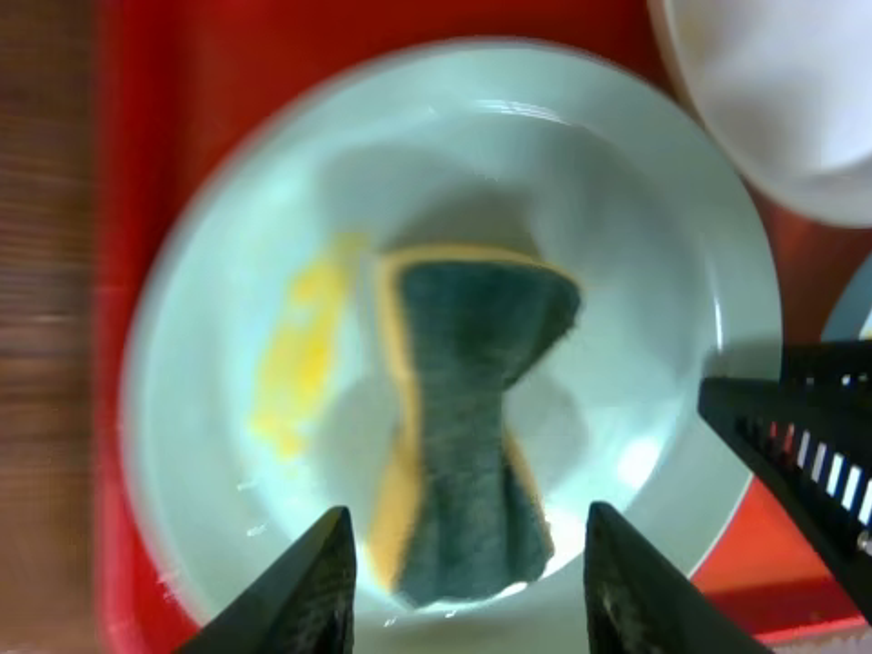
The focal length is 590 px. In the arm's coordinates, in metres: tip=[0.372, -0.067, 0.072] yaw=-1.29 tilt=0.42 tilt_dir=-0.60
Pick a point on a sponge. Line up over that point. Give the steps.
Sponge: pixel (478, 306)
Going straight down, the gripper lands at: (377, 395)
Offset right in the image ≈ 0.019 m
Offset up in the image ≈ 0.029 m
Image right, in the arm's axes = (cos(yaw), sin(yaw)) = (cos(-1.29), sin(-1.29)) = (0.277, -0.961)
Image up, in the arm's axes = (-sin(yaw), cos(yaw)) = (0.961, 0.277)
Move = offset right * image right + offset up * image up = 0.019 * (0.277, -0.961) + 0.029 * (0.961, 0.277) = (0.033, -0.010) m
Target = tip + move = (0.372, -0.067) + (0.033, -0.010) = (0.405, -0.077) m
Distance to move = sqrt(0.033^2 + (-0.010)^2) = 0.034 m
Lined up already (within 0.02 m)? 0.034 >= 0.02, so no
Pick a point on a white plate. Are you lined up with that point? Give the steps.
White plate: pixel (498, 144)
Going straight down, the gripper lands at: (377, 395)
Offset right in the image ≈ 0.035 m
Offset up in the image ≈ 0.070 m
Image right, in the arm's axes = (cos(yaw), sin(yaw)) = (cos(-1.29), sin(-1.29)) = (0.277, -0.961)
Image up, in the arm's axes = (-sin(yaw), cos(yaw)) = (0.961, 0.277)
Move = offset right * image right + offset up * image up = 0.035 * (0.277, -0.961) + 0.070 * (0.961, 0.277) = (0.077, -0.014) m
Target = tip + move = (0.372, -0.067) + (0.077, -0.014) = (0.449, -0.081) m
Distance to move = sqrt(0.077^2 + (-0.014)^2) = 0.078 m
Lined up (within 0.02 m)? 0.078 >= 0.02, so no
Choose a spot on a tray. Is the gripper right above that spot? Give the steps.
Tray: pixel (208, 60)
Going straight down, the gripper lands at: (377, 395)
Offset right in the image ≈ -0.039 m
Offset up in the image ≈ 0.086 m
Image right, in the arm's axes = (cos(yaw), sin(yaw)) = (cos(-1.29), sin(-1.29)) = (0.277, -0.961)
Image up, in the arm's axes = (-sin(yaw), cos(yaw)) = (0.961, 0.277)
Move = offset right * image right + offset up * image up = -0.039 * (0.277, -0.961) + 0.086 * (0.961, 0.277) = (0.072, 0.061) m
Target = tip + move = (0.372, -0.067) + (0.072, 0.061) = (0.444, -0.006) m
Distance to move = sqrt(0.072^2 + 0.061^2) = 0.094 m
Lined up (within 0.02 m)? 0.094 >= 0.02, so no
